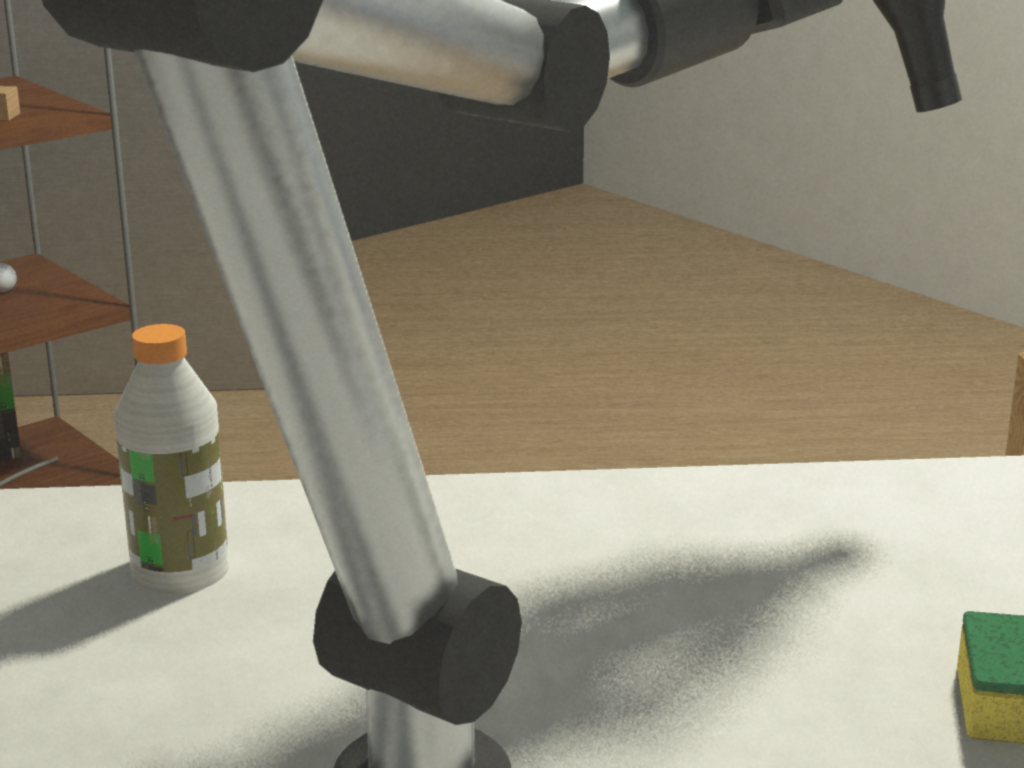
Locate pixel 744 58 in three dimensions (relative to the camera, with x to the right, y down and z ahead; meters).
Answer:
(0.559, -0.782, 3.998)

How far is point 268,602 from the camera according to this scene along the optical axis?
993mm

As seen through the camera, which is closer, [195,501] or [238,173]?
[238,173]

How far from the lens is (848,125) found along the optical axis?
149.84 inches

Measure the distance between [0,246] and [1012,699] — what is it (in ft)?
8.564

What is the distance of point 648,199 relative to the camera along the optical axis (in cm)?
438.7

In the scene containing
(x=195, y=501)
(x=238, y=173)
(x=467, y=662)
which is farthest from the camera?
(x=195, y=501)

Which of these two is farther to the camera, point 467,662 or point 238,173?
point 467,662

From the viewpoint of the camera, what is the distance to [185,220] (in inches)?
123.14

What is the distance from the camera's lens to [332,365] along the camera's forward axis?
2.058 feet

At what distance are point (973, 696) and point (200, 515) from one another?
0.450 metres

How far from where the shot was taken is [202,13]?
0.508 meters

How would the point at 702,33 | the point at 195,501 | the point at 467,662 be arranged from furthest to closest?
the point at 195,501
the point at 702,33
the point at 467,662

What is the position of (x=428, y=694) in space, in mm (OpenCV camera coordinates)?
(-36, 135, 723)

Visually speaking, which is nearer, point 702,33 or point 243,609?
point 702,33

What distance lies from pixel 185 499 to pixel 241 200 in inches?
17.14

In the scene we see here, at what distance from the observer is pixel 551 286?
12.529ft

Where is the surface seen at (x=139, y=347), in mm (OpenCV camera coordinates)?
(-214, -21, 957)

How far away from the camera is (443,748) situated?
0.759 meters

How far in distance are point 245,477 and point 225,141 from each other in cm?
240.7

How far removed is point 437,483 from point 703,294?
269.1 cm

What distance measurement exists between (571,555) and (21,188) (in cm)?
229.4

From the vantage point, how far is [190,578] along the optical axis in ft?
3.281
